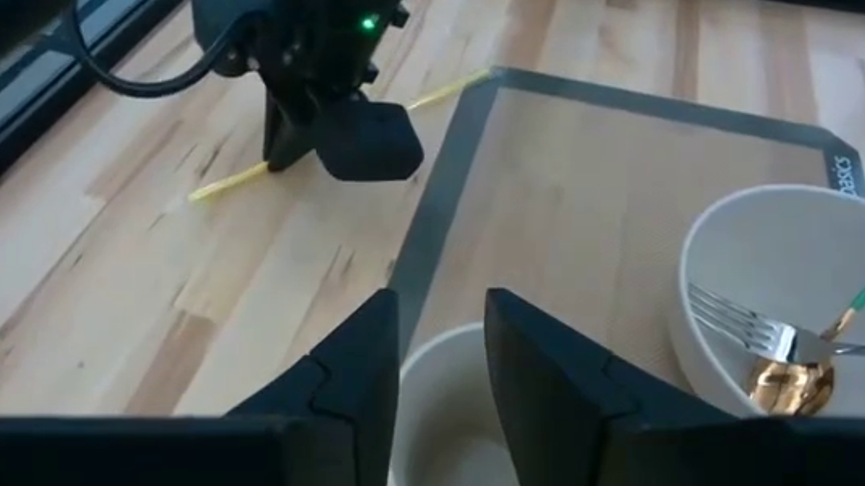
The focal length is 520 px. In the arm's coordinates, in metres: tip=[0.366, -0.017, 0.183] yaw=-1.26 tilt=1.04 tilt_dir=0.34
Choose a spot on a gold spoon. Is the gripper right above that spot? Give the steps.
Gold spoon: at (786, 389)
Spot straight below the gripper: below the image
Offset right in the image ≈ 0.185 m
Offset up in the image ≈ 0.052 m
Image right, in the arm's axes = (cos(yaw), sin(yaw)) = (cos(-1.26), sin(-1.26)) = (0.306, -0.952)
Image up, in the arm's axes = (-sin(yaw), cos(yaw)) = (0.952, 0.306)
Move = offset right * image right + offset up * image up = 0.185 * (0.306, -0.952) + 0.052 * (0.952, 0.306) = (0.106, -0.160) m
New position = tip + move = (0.366, -0.017) + (0.106, -0.160) = (0.472, -0.177) m
Distance to move = sqrt(0.106^2 + (-0.160)^2) = 0.192 m
Lined up (within 0.02 m)? 0.192 >= 0.02, so no
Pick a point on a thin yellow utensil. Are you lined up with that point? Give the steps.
Thin yellow utensil: at (452, 87)
Spot straight below the gripper: below the image
Offset right in the image ≈ 0.026 m
Offset up in the image ≈ 0.323 m
Image right, in the arm's axes = (cos(yaw), sin(yaw)) = (cos(-1.26), sin(-1.26)) = (0.306, -0.952)
Image up, in the arm's axes = (-sin(yaw), cos(yaw)) = (0.952, 0.306)
Move = offset right * image right + offset up * image up = 0.026 * (0.306, -0.952) + 0.323 * (0.952, 0.306) = (0.315, 0.074) m
New position = tip + move = (0.366, -0.017) + (0.315, 0.074) = (0.681, 0.057) m
Distance to move = sqrt(0.315^2 + 0.074^2) = 0.324 m
Lined up (within 0.02 m)? 0.324 >= 0.02, so no
